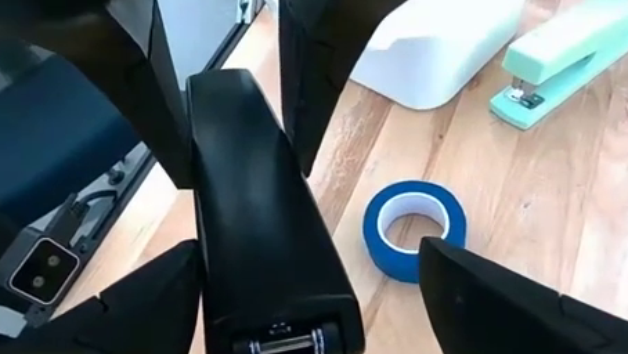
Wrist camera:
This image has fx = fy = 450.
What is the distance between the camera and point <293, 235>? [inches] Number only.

3.7

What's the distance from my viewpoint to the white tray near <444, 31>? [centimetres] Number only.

29.9

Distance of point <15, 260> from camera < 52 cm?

Yep.

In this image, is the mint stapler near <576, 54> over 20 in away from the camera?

Nope.

